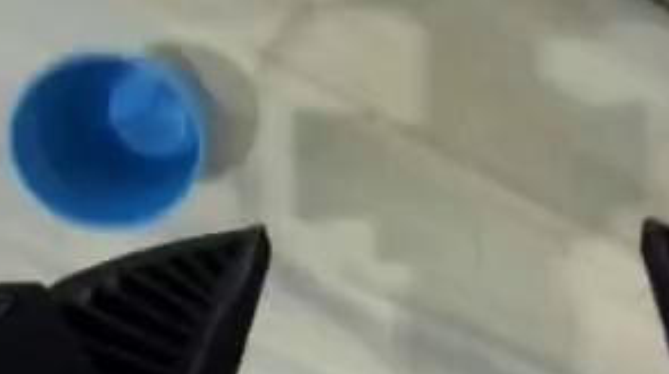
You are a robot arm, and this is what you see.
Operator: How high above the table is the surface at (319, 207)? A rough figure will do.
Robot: 0 cm
